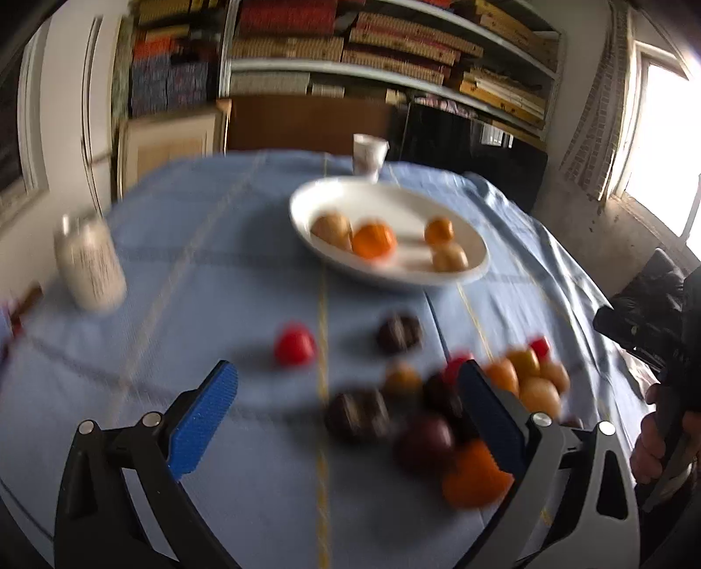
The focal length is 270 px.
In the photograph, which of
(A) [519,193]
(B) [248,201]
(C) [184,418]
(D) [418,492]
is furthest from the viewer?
(A) [519,193]

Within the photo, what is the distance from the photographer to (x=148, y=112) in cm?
93.5

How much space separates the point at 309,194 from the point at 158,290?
0.747ft

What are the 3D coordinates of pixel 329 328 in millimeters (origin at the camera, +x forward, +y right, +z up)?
(227, -15, -33)

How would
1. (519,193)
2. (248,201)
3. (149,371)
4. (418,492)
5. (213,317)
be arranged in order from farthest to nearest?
(519,193) → (248,201) → (213,317) → (149,371) → (418,492)

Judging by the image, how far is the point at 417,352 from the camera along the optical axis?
22.0 centimetres

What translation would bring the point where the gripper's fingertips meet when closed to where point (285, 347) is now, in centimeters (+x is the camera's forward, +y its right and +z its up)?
(4.6, -4.2, -0.5)

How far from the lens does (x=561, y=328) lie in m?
0.265

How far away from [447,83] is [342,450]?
1599mm

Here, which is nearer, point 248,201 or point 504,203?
point 248,201

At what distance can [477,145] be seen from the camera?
1.163m

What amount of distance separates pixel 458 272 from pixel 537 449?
0.799ft

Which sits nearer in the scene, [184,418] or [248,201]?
[184,418]

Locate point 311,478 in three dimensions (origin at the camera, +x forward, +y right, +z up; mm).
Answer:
(133, -22, -115)

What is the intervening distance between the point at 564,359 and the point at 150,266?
0.486 meters

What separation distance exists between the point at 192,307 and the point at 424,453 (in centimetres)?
21.9

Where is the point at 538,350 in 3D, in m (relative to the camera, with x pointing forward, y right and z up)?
(0.211, 0.187, -0.060)

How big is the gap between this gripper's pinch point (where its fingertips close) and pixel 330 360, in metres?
0.077

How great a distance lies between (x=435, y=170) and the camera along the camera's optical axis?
65.0 cm

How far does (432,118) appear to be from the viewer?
107.7 cm

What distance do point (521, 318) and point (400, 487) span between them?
0.244 m

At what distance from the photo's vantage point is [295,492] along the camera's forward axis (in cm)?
12.4

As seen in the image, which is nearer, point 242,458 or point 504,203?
point 242,458

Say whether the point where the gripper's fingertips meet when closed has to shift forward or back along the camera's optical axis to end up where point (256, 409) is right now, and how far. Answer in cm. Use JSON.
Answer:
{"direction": "forward", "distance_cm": 3.2}

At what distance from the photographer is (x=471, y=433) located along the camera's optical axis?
0.143 meters

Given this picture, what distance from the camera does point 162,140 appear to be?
0.953 metres

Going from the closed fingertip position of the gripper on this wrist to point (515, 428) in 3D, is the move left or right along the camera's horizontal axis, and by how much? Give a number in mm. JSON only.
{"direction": "right", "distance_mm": 51}
